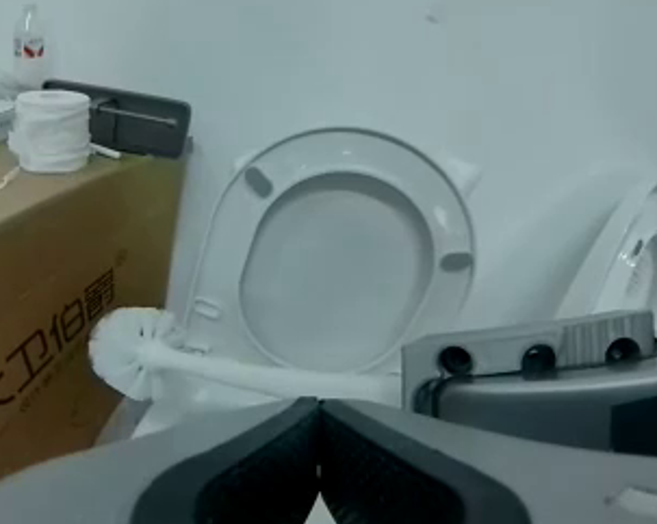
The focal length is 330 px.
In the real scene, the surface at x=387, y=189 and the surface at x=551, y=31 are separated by 21.7 inches, point to point.
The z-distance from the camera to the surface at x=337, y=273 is 17.0 inches.
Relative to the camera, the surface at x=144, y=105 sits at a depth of 18.7 inches.
